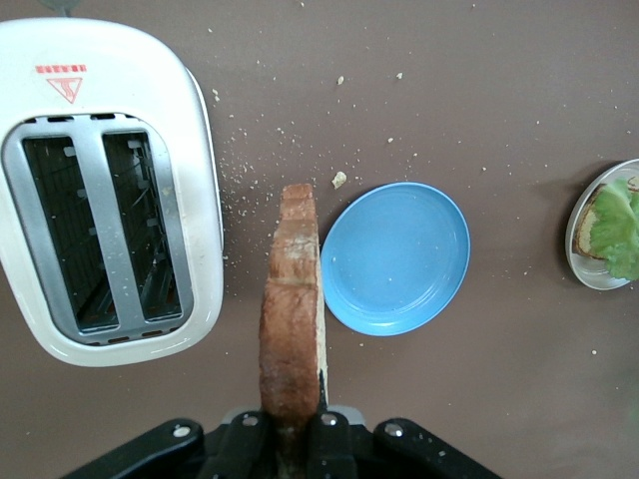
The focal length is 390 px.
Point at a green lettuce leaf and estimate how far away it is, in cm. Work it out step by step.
Position in the image: (615, 229)
Opposite edges: (614, 182), (614, 276)
Size in pixels = 276 - 182 = 94 px
Real size: about 13.6 cm
Distance = focal length * real size / size in pixels = 390 * 13.6 / 94 = 56.4 cm
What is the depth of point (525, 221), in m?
0.533
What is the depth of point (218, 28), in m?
0.362
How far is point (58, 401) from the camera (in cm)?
43.1
